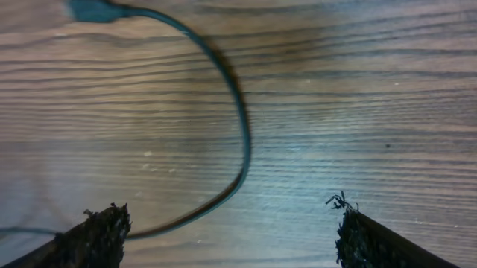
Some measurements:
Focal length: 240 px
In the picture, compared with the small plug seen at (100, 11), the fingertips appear lower.
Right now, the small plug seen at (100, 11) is 13.1 cm from the gripper tips.
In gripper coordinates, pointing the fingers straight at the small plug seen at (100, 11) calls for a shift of 7.5 cm to the left and 7.7 cm up.
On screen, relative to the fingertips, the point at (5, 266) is lower.
